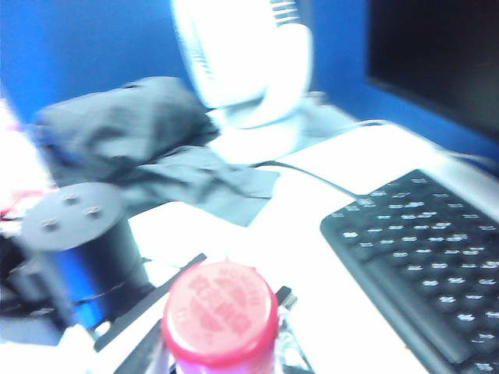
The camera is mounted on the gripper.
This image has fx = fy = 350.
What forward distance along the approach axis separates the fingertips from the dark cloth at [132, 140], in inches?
15.1 in.

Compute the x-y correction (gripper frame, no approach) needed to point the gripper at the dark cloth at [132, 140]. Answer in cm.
16.6 cm left, then 12.1 cm down.

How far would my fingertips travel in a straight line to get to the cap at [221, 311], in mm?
3 mm.

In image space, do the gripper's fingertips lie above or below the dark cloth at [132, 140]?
Below.

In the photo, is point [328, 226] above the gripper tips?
Yes.

